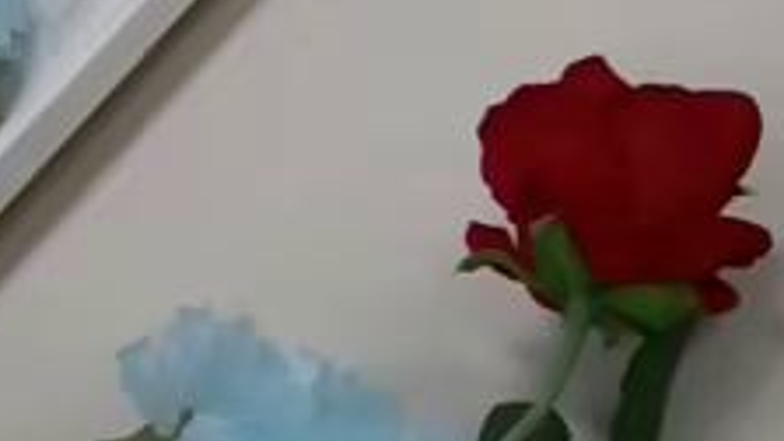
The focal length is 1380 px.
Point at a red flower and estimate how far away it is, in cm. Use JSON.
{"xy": [635, 183], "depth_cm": 38.1}
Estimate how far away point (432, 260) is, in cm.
50.4
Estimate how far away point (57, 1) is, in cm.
79.2
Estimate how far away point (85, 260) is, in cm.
63.6
